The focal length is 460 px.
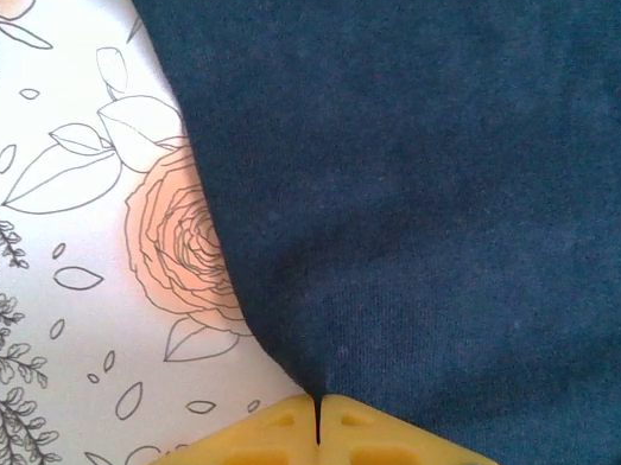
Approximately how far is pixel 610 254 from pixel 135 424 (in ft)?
0.35

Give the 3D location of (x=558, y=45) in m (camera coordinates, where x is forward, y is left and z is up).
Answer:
(0.100, -0.053, 0.040)

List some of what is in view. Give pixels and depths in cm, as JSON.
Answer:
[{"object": "navy cloth", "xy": [448, 202], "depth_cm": 9.5}]

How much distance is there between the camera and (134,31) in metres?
0.10

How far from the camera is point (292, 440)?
0.235 feet

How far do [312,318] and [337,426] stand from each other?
0.02 meters

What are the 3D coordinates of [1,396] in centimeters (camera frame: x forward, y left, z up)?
(9.4, 6.5, -3.4)

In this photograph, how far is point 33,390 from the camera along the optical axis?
94 millimetres

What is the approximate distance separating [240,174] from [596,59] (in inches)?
3.16

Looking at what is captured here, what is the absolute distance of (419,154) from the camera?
96 millimetres

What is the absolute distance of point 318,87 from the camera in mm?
95

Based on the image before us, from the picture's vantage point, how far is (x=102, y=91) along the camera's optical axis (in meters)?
0.10

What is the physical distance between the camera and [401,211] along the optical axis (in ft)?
0.31

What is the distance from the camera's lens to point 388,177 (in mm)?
95
